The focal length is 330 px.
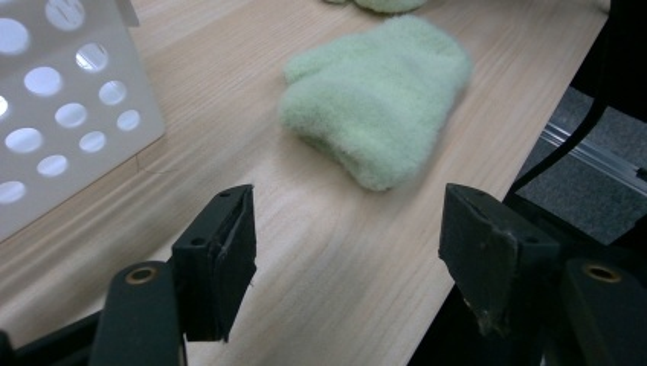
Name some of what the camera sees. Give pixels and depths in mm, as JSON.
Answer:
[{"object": "white perforated basket", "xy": [61, 115], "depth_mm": 107}, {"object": "folded pale green fuzzy sock", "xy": [377, 99], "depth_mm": 150}]

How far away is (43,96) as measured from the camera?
9.9 centimetres

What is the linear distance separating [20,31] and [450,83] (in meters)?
0.173

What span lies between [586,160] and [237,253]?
133.1 centimetres

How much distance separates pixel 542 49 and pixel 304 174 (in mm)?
194

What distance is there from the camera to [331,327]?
0.121m

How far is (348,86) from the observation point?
149 mm

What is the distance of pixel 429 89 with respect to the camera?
0.166m

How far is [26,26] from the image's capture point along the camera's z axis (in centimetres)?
8.5

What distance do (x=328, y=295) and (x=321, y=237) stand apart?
2.4 centimetres

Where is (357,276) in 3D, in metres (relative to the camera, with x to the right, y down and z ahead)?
(0.014, 0.037, 0.131)

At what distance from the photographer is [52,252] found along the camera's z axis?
0.402 ft

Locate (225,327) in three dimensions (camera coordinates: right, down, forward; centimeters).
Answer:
(-2.1, 3.1, 7.2)

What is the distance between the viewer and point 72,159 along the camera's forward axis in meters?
0.121

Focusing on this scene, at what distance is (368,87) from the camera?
0.155 m

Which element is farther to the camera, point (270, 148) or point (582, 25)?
point (582, 25)

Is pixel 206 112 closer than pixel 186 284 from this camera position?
No

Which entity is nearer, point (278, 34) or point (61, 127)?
point (61, 127)
